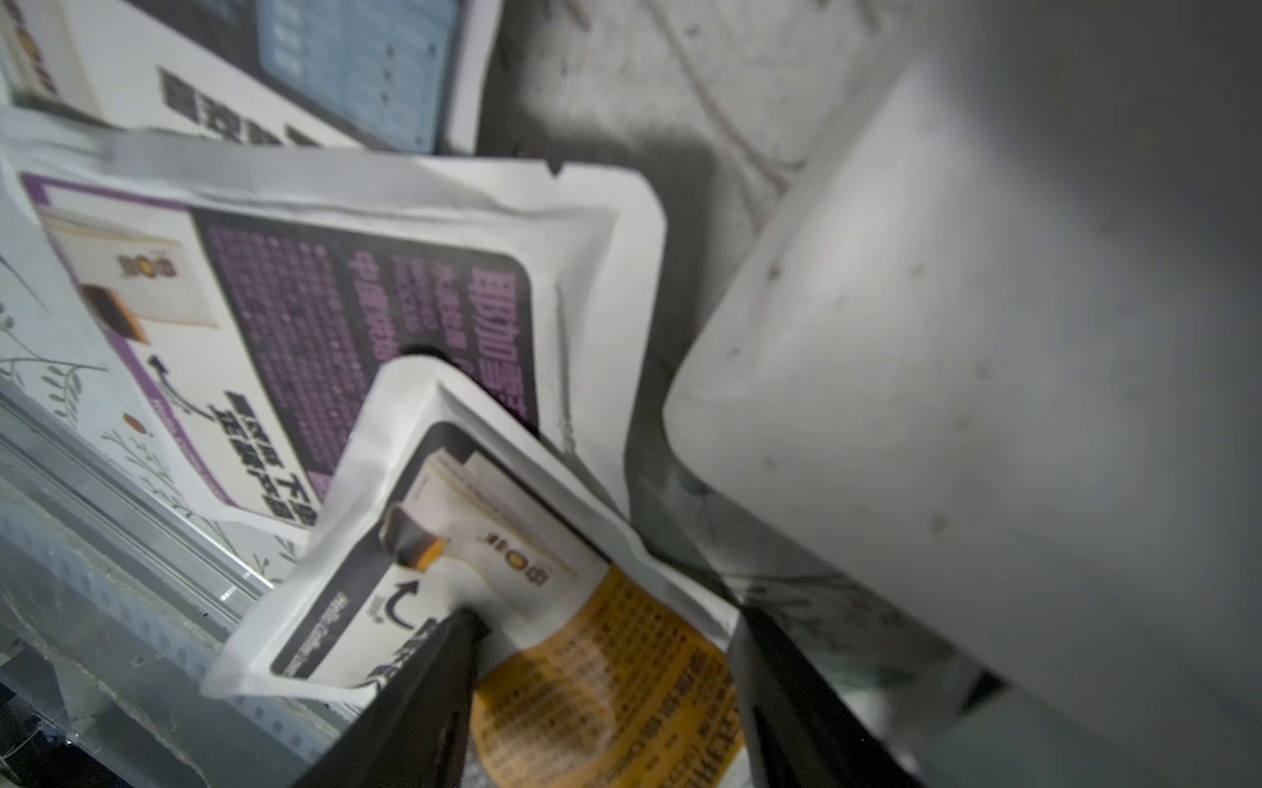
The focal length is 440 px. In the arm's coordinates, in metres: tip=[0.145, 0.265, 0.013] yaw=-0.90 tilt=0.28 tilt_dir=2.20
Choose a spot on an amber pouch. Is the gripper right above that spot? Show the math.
Amber pouch: pixel (649, 681)
Spot straight below the gripper: (614, 638)
Gap right in the image ≈ 0.010 m
Gap up in the image ≈ -0.002 m
Image right, in the arm's axes = (cos(yaw), sin(yaw)) = (cos(-0.90), sin(-0.90)) = (0.622, -0.783)
Image up, in the arm's axes = (-sin(yaw), cos(yaw)) = (0.783, 0.622)
Move = gap right × image right + gap up × image up = 0.010 × (0.622, -0.783) + (-0.002) × (0.783, 0.622) = (0.005, -0.009) m
Goal = tip + move = (0.145, 0.265) + (0.005, -0.009) = (0.150, 0.256) m
Distance to move = √(0.005² + (-0.009)²) = 0.010 m
Lined up (within 0.02 m)? 0.010 < 0.02, so yes
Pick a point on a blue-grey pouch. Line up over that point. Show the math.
Blue-grey pouch: pixel (355, 62)
Spot straight below the gripper: (614, 638)
Gap right in the image ≈ -0.033 m
Gap up in the image ≈ 0.097 m
Image right, in the arm's axes = (cos(yaw), sin(yaw)) = (cos(-0.90), sin(-0.90)) = (0.622, -0.783)
Image up, in the arm's axes = (-sin(yaw), cos(yaw)) = (0.783, 0.622)
Move = gap right × image right + gap up × image up = -0.033 × (0.622, -0.783) + 0.097 × (0.783, 0.622) = (0.055, 0.086) m
Goal = tip + move = (0.145, 0.265) + (0.055, 0.086) = (0.200, 0.351) m
Distance to move = √(0.055² + 0.086²) = 0.102 m
Already lined up (within 0.02 m)? 0.102 ≥ 0.02, so no
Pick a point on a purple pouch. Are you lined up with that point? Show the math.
Purple pouch: pixel (342, 306)
Spot straight below the gripper: (614, 638)
Gap right in the image ≈ -0.046 m
Gap up in the image ≈ 0.066 m
Image right, in the arm's axes = (cos(yaw), sin(yaw)) = (cos(-0.90), sin(-0.90)) = (0.622, -0.783)
Image up, in the arm's axes = (-sin(yaw), cos(yaw)) = (0.783, 0.622)
Move = gap right × image right + gap up × image up = -0.046 × (0.622, -0.783) + 0.066 × (0.783, 0.622) = (0.023, 0.077) m
Goal = tip + move = (0.145, 0.265) + (0.023, 0.077) = (0.168, 0.342) m
Distance to move = √(0.023² + 0.077²) = 0.080 m
Lined up (within 0.02 m)? 0.080 ≥ 0.02, so no
